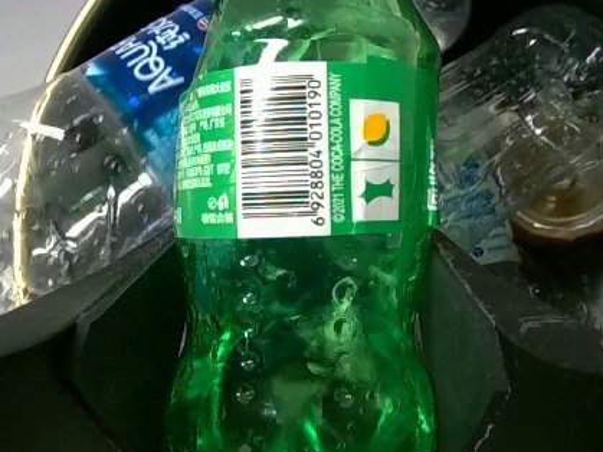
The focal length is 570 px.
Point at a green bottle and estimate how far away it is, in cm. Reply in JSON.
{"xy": [300, 406], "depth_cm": 10.3}
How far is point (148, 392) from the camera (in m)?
0.10
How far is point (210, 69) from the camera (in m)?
0.12
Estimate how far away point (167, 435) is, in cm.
10.9
